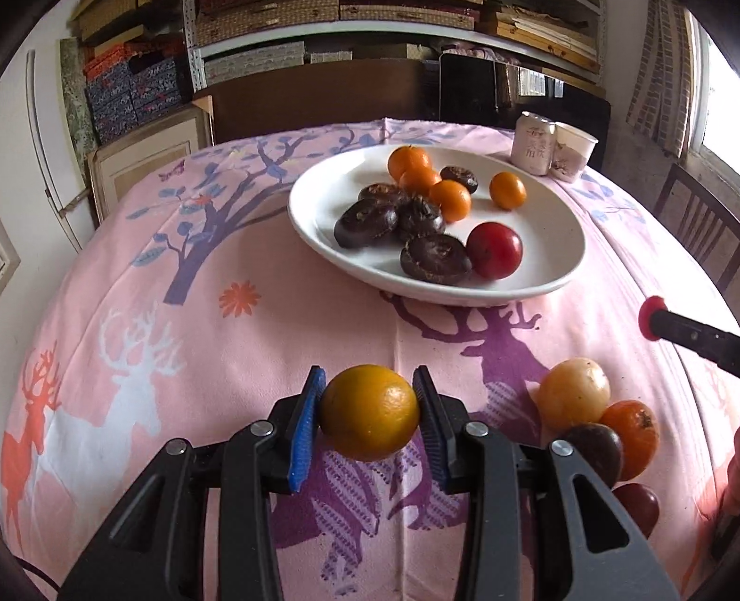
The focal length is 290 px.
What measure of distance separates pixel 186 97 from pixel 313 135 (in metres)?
0.904

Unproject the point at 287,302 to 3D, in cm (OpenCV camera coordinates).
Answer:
(-5.5, 0.1, 18.6)

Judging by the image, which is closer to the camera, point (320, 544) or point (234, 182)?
point (320, 544)

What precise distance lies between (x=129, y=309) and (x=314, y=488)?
20.2 centimetres

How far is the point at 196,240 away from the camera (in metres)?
0.240

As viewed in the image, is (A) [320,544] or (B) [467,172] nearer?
(A) [320,544]

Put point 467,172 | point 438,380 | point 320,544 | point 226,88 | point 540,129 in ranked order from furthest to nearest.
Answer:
point 226,88 → point 540,129 → point 467,172 → point 438,380 → point 320,544

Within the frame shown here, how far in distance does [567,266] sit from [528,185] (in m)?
0.136

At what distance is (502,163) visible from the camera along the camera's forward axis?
28.5cm

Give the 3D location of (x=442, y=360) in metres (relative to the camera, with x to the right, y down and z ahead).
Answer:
(0.040, 0.033, 0.157)

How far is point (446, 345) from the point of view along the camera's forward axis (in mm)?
163

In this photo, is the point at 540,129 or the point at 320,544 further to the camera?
the point at 540,129

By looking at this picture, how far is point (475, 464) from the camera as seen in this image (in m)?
0.066

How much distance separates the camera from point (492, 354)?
158mm

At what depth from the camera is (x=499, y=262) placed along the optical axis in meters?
0.167

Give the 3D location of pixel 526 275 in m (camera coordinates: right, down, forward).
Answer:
(0.117, -0.019, 0.194)

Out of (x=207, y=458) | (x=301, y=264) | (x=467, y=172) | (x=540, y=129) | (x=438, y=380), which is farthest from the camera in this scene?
(x=540, y=129)

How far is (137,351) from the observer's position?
0.509 feet

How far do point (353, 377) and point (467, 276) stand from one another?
4.22 inches

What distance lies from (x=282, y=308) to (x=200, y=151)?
472 mm

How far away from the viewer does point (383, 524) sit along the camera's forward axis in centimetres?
9.9

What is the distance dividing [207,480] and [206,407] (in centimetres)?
8.8

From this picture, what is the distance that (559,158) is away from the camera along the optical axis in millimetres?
333
